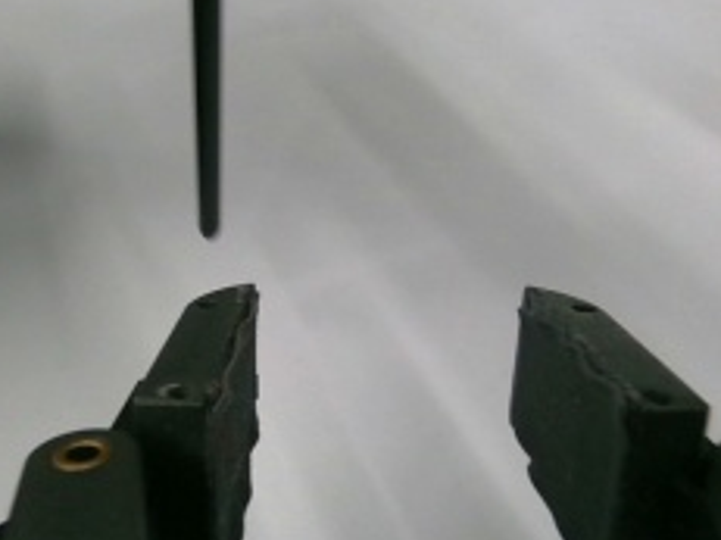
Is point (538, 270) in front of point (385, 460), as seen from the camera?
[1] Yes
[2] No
2

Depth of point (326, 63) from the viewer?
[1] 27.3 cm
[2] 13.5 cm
1

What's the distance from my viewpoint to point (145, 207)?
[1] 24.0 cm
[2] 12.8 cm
1

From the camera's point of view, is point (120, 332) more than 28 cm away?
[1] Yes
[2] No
2

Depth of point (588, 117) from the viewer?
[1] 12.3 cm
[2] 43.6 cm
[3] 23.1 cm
3

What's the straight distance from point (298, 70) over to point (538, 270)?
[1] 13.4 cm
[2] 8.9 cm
1

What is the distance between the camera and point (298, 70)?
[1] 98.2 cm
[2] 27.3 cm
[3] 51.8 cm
2

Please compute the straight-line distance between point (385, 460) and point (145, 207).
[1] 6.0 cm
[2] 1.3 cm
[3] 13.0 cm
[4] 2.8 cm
3

